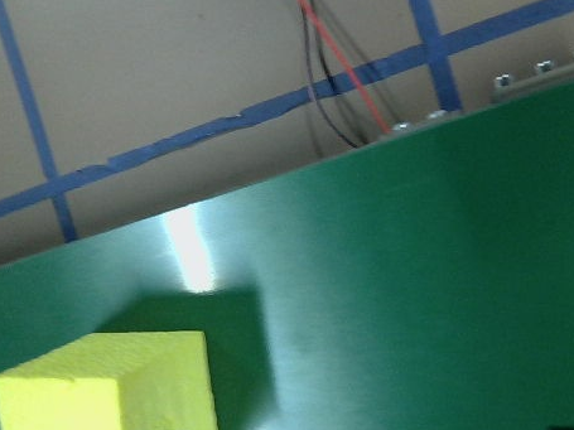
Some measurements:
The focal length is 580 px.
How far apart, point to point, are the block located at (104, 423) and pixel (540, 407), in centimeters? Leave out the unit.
16.2
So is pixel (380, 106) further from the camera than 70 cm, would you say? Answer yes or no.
no
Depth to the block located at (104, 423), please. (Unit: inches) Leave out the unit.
8.4
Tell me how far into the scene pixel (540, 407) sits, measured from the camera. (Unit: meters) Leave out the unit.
0.214
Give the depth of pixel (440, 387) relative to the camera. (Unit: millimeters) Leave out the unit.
226
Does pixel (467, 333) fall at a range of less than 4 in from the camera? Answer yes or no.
no
